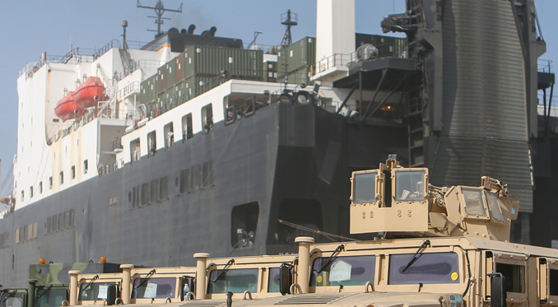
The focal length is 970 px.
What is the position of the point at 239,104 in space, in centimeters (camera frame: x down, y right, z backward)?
(-192, -151, -3804)

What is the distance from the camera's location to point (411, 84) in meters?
34.3

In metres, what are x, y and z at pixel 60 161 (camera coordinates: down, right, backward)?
(0.49, -12.63, -56.91)

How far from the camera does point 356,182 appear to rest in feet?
43.6

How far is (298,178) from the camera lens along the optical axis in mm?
32938

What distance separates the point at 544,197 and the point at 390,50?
820 cm

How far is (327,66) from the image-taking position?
36.3 meters

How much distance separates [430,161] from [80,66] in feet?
112

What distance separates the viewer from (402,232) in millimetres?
12415

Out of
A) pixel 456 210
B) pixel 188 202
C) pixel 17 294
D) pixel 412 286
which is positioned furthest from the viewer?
pixel 188 202

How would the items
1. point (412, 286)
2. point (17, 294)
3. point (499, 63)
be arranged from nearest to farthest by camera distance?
point (412, 286), point (17, 294), point (499, 63)

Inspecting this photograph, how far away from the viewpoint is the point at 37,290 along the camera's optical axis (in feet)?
69.7

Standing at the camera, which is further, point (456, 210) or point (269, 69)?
point (269, 69)

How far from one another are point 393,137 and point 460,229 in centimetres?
2145

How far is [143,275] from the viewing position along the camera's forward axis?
15645 millimetres

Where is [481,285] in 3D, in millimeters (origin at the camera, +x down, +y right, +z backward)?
(1412, 2169, -10295)

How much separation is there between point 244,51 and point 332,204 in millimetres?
11031

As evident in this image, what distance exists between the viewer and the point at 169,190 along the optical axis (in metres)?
41.0

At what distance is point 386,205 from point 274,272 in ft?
5.67

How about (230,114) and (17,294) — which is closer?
(17,294)

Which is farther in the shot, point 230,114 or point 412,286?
point 230,114

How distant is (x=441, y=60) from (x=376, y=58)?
272 centimetres

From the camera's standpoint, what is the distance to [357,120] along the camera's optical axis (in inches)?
1334
